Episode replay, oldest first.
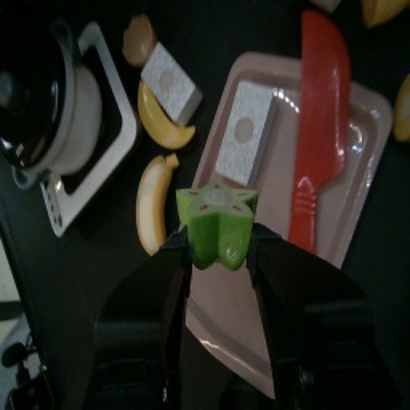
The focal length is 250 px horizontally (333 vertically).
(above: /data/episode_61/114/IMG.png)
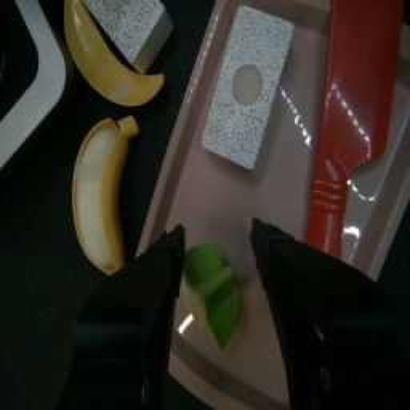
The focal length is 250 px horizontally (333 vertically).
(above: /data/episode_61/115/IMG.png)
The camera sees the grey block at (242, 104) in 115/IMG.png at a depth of 0.16 meters.
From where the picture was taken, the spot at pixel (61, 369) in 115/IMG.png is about 0.22 meters away.
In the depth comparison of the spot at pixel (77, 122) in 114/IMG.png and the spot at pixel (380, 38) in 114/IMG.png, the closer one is the spot at pixel (380, 38) in 114/IMG.png.
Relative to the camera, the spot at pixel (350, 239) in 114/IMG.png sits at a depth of 0.20 meters.
